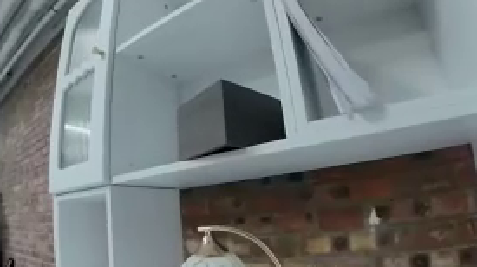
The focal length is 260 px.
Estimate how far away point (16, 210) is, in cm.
170.3
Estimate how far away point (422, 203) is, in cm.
47.1
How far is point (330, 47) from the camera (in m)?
0.302
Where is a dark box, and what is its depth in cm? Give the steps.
Position in the image: (228, 118)
Opposite edges: (219, 80), (234, 149)
Apparent span = √((234 − 219)² + (149 − 80)²) = 71 px
Physical span ≈ 10.2 cm
Depth = focal length × physical span / apparent span = 260 × 10.2 / 71 = 37.4 cm
